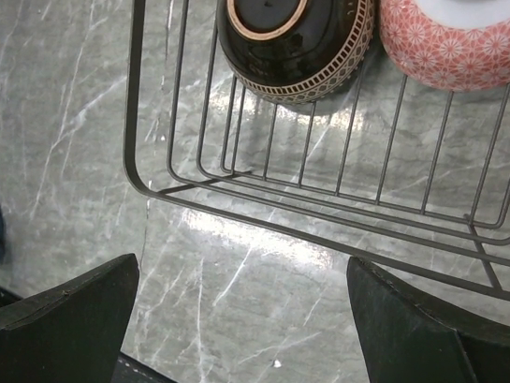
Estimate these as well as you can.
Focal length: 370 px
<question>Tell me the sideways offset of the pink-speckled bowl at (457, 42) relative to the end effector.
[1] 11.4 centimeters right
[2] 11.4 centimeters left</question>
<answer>1</answer>
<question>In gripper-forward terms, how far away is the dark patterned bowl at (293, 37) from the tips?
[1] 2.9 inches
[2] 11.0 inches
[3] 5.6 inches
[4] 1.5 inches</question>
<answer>3</answer>
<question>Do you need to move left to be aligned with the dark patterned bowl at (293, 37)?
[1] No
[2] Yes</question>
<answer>1</answer>
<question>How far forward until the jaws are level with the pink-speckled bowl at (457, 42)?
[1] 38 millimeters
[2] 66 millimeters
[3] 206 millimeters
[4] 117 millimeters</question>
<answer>4</answer>
